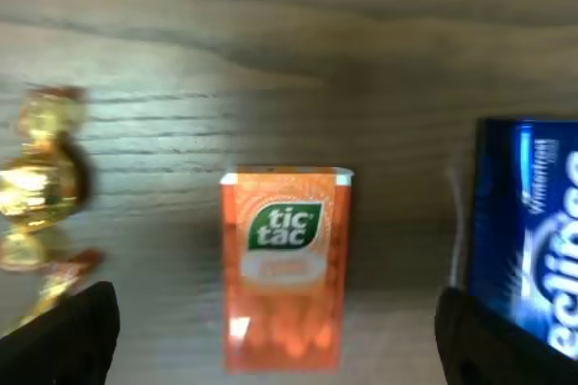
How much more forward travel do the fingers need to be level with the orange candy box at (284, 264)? 2.9 centimetres more.
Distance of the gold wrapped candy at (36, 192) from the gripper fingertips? My estimate: 8.0 centimetres.
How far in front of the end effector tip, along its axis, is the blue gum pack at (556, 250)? That'd be 2.8 centimetres.
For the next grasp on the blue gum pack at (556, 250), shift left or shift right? Pretty sure it's right.
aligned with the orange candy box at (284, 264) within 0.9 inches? Yep.
